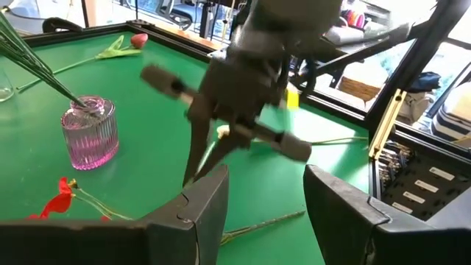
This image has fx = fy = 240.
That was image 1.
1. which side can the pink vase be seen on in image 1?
left
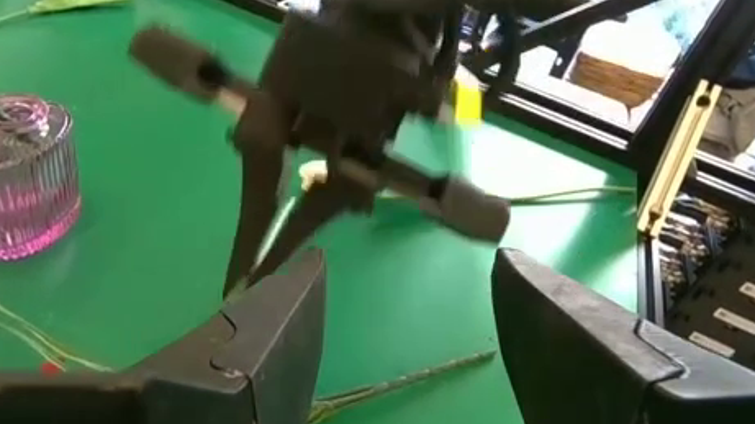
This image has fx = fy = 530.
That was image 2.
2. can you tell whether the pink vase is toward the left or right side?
left
